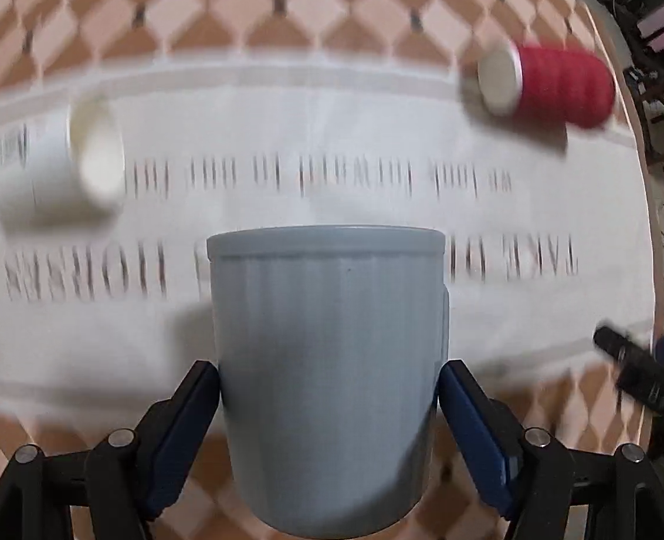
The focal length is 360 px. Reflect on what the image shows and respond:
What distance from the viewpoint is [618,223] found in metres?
0.294

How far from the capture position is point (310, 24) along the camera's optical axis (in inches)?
9.34

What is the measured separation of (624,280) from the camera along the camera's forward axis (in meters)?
0.293

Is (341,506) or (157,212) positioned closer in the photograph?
(341,506)

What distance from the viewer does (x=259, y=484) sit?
90mm

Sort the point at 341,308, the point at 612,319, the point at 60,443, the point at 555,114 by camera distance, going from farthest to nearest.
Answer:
1. the point at 612,319
2. the point at 555,114
3. the point at 60,443
4. the point at 341,308

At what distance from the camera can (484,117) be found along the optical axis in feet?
0.860

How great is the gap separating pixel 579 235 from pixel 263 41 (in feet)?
1.044

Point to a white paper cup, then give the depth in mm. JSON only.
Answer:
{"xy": [56, 166], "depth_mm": 149}

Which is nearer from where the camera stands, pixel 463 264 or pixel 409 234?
pixel 409 234

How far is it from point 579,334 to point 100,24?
0.505m

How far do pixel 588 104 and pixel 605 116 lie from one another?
0.075 feet

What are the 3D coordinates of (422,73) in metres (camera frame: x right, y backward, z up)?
(0.073, -0.253, 0.157)

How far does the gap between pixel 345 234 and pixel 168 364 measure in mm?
183

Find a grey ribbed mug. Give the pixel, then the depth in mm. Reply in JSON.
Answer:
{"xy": [328, 369], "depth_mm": 81}

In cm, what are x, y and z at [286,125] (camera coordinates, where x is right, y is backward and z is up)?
(-3.1, -23.1, 9.8)

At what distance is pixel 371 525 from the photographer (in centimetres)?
8.8

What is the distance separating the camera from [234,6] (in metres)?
0.226

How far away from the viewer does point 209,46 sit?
0.222m
